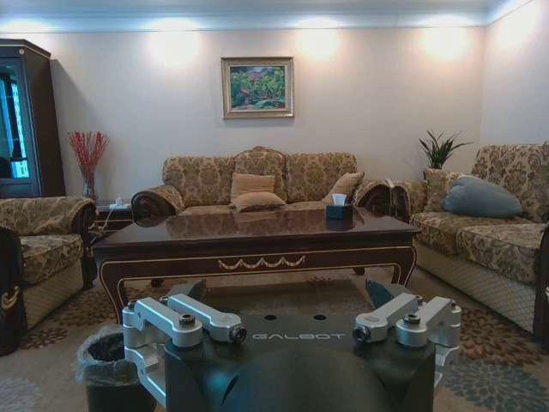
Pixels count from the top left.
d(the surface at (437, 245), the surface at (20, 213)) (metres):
2.85
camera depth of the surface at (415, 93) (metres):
3.83
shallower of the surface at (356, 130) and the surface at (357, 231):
surface at (357, 231)
